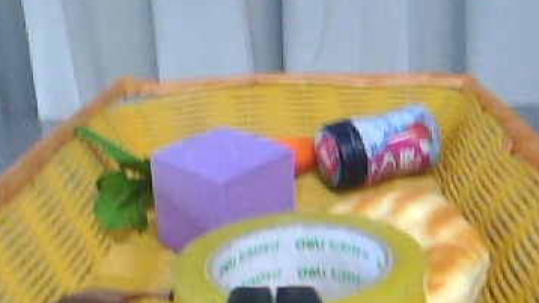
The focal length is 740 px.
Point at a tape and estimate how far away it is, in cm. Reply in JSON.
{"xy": [363, 264], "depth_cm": 34.5}
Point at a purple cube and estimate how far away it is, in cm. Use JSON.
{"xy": [223, 175], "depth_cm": 40.1}
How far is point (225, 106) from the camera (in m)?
0.584
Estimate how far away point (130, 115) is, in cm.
56.0
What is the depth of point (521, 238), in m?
0.372
